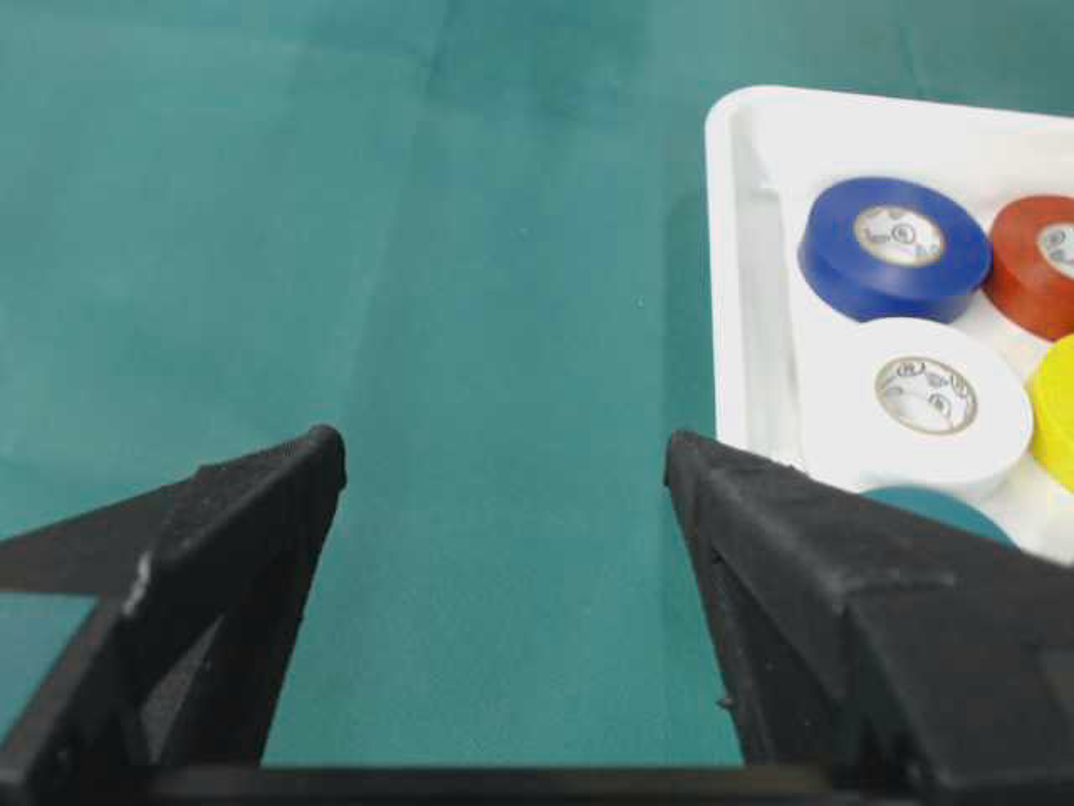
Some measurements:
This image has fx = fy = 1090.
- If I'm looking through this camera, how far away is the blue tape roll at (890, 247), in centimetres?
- Approximately 44.4 centimetres.
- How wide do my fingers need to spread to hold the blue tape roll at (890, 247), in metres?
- Approximately 0.076 metres.
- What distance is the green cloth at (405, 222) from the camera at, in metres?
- Approximately 0.462 metres.
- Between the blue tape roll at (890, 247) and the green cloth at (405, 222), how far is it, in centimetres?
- Approximately 20.1 centimetres.
